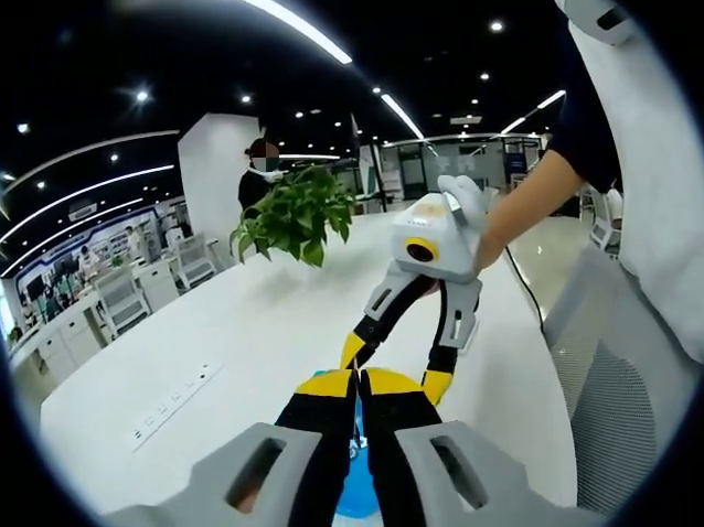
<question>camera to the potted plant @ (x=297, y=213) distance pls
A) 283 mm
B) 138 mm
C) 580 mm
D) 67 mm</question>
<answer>C</answer>
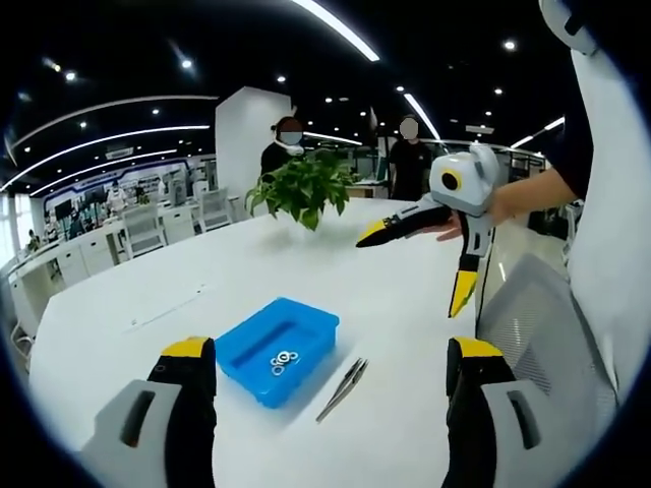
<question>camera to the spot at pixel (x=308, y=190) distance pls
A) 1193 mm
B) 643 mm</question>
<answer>B</answer>
